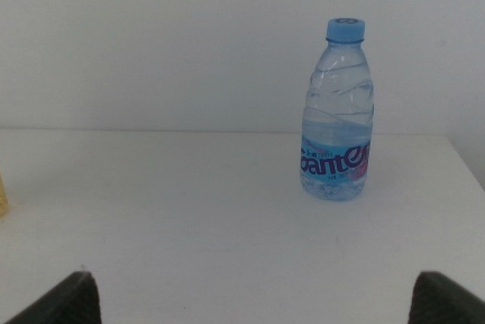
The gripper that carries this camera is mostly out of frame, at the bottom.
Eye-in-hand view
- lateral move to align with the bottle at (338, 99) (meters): right 0.088
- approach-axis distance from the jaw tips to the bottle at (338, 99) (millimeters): 336
